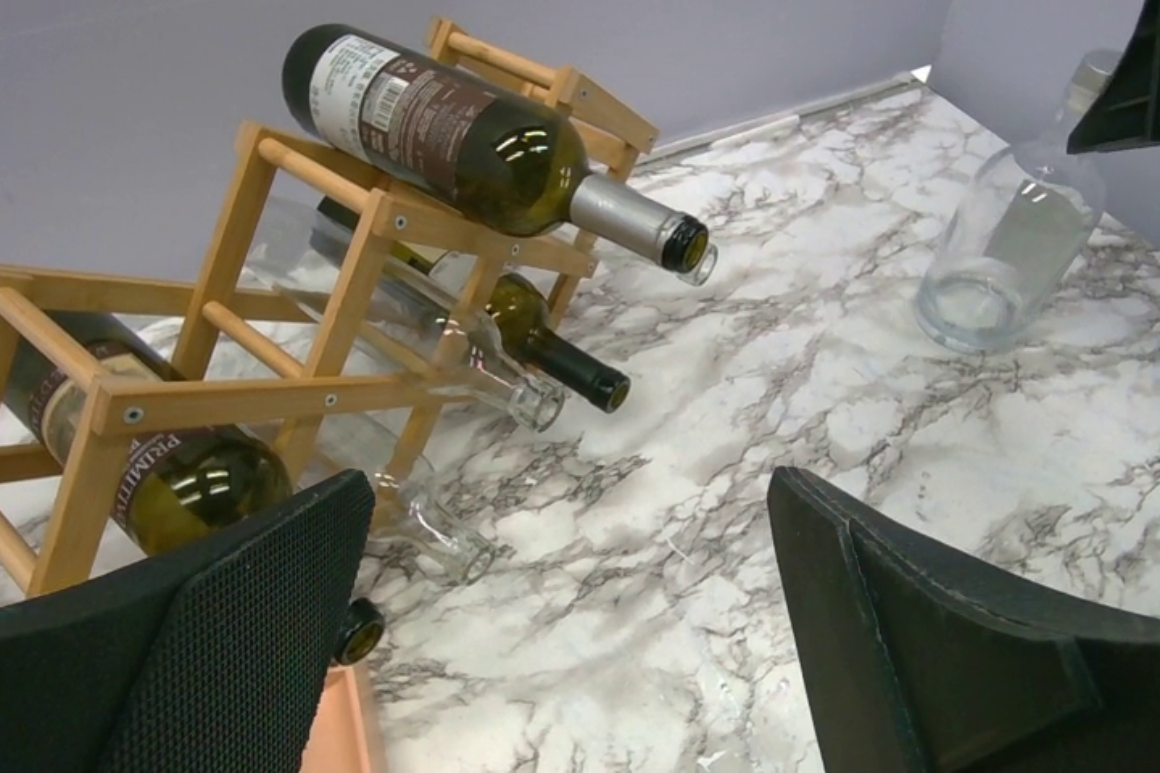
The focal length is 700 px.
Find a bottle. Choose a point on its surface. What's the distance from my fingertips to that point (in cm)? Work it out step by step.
Where the fingertips would meet: at (568, 483), depth ~ 14.9 cm
Bottle: at (451, 132), depth ~ 36.6 cm
Ahead = object depth - fingertip depth = 36.6 - 14.9 = 21.7 cm
Right of the fingertips ~ -7.2 cm
Down from the fingertips ~ -15.7 cm
Distance = sqrt(ahead**2 + right**2 + down**2) = sqrt(21.7**2 + (-7.2)**2 + (-15.7)**2) = 27.7 cm
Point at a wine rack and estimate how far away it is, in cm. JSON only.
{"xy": [10, 293], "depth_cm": 32.5}
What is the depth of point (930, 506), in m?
0.508
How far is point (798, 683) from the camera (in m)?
0.436
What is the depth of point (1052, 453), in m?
0.533
